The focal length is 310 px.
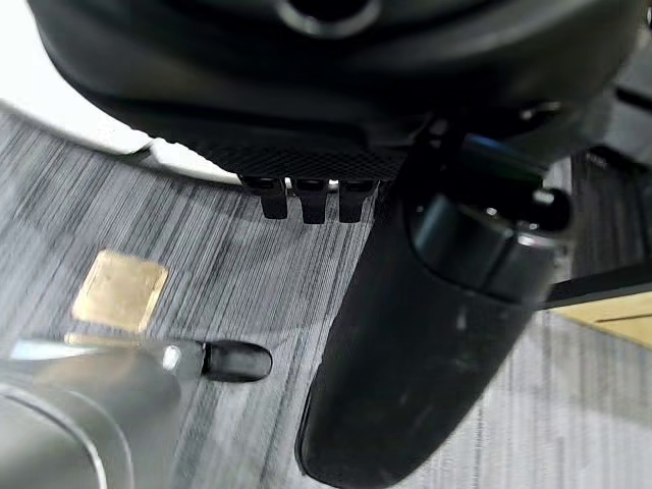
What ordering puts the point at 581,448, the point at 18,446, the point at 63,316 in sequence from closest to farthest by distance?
1. the point at 18,446
2. the point at 63,316
3. the point at 581,448

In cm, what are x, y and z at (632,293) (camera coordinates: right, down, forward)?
(49.9, 6.4, 53.0)

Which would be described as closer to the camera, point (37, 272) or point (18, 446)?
point (18, 446)

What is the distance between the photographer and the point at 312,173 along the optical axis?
8.6 centimetres

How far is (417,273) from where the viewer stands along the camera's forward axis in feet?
0.168

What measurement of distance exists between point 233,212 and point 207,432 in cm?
41.4

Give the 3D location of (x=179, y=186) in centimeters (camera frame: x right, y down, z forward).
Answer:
(-33.2, -14.4, 64.3)

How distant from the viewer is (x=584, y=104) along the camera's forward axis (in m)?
0.048

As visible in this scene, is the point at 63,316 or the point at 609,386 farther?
the point at 609,386

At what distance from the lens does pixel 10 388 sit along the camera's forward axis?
0.170 m

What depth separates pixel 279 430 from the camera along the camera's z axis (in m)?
0.565

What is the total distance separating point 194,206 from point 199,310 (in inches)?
8.43

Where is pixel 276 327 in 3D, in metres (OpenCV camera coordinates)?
(-0.126, 0.139, 0.610)

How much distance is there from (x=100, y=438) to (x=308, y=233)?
0.537 m

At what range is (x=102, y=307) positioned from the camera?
548 millimetres

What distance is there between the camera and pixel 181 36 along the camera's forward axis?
4.3cm

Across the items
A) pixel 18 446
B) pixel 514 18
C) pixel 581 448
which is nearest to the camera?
pixel 514 18

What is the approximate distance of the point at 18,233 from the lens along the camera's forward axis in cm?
54.7

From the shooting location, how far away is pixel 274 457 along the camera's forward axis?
21.77 inches

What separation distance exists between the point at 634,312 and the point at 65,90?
35.18 inches

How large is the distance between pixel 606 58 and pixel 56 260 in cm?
74.4

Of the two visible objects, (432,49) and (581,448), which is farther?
(581,448)

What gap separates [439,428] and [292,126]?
66mm
